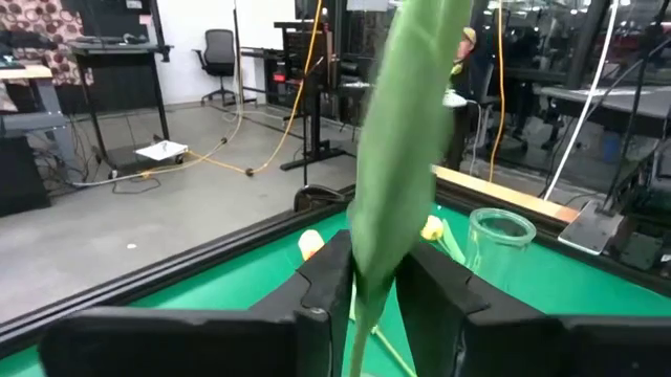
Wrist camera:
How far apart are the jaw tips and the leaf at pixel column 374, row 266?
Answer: Around 2.8 cm.
